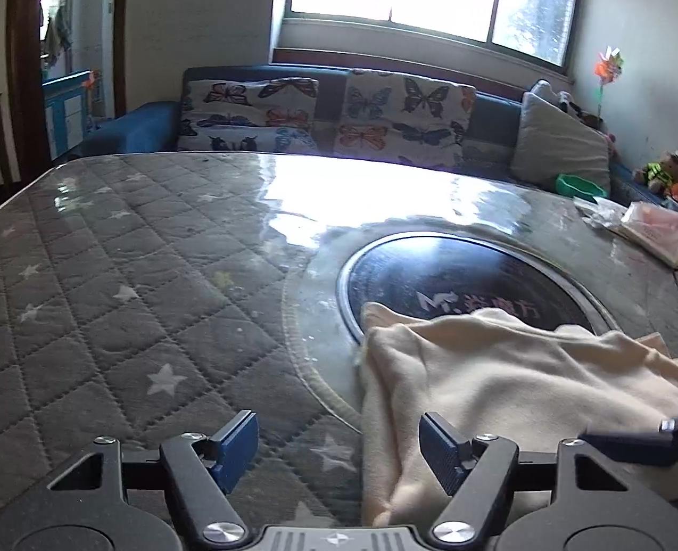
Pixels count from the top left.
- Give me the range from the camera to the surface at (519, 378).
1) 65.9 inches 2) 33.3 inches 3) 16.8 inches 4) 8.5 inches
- 4) 8.5 inches
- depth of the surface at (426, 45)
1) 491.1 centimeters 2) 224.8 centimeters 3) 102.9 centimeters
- 2) 224.8 centimeters
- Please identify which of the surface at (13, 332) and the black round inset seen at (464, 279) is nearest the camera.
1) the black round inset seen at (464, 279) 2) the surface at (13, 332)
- 2) the surface at (13, 332)
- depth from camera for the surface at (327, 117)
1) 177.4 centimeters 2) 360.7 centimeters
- 1) 177.4 centimeters
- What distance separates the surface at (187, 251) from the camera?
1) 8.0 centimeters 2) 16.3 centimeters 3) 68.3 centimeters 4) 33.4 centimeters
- 4) 33.4 centimeters
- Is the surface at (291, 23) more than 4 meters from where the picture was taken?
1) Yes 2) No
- 2) No
